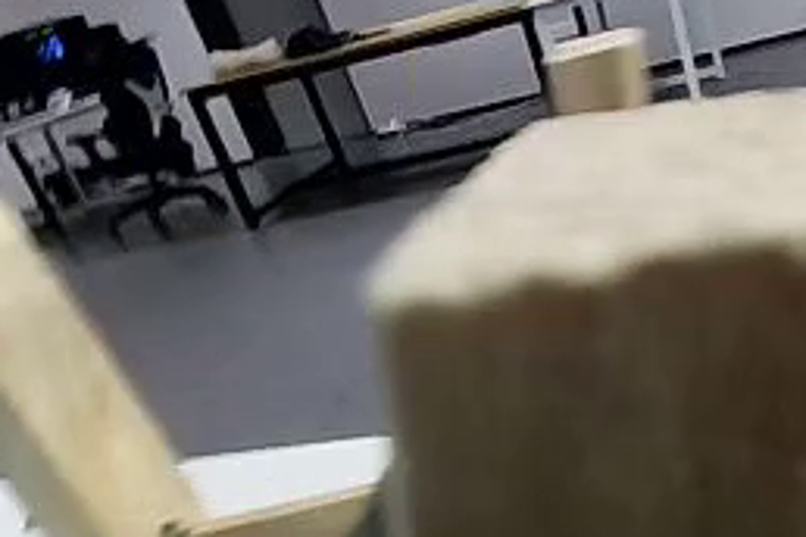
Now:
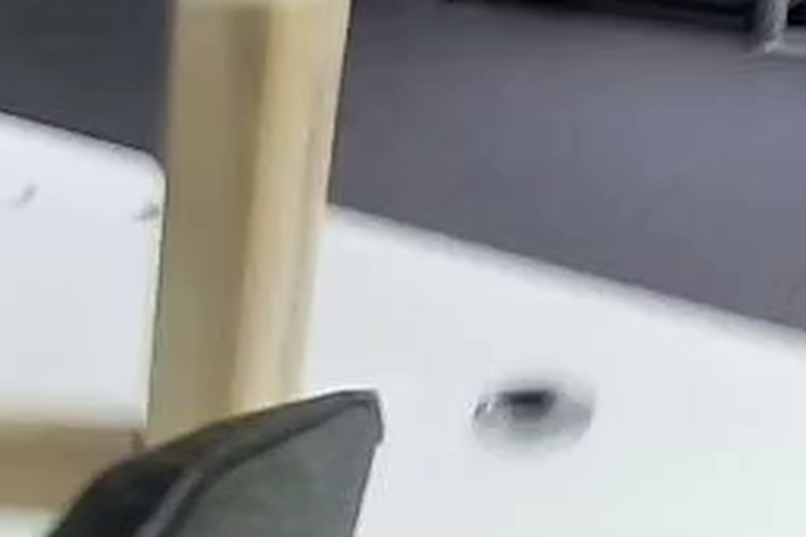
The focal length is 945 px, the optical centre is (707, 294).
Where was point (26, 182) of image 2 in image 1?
out of view
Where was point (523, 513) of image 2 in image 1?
out of view
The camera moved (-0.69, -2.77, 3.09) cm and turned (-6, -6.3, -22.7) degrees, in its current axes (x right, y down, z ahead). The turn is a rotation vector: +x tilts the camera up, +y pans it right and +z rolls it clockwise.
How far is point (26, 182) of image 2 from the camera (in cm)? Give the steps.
Match in image 1: out of view, so can't triangulate
Depth ≈ 59.5 cm
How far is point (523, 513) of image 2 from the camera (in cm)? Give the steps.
Match in image 1: out of view, so can't triangulate
Depth ≈ 37.3 cm
